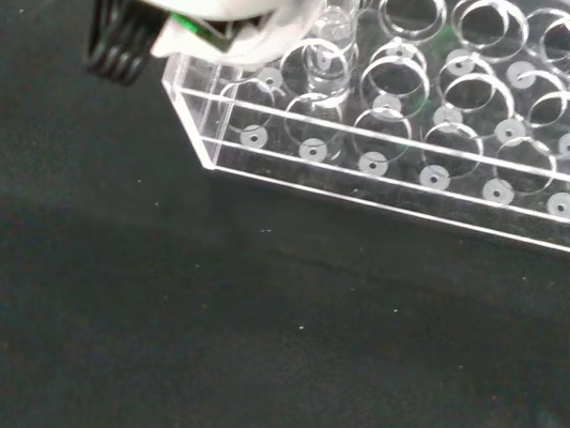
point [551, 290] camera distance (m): 0.25
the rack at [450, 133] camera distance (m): 0.26
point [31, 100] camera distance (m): 0.27
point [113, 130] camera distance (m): 0.27
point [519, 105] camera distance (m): 0.26
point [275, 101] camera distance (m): 0.26
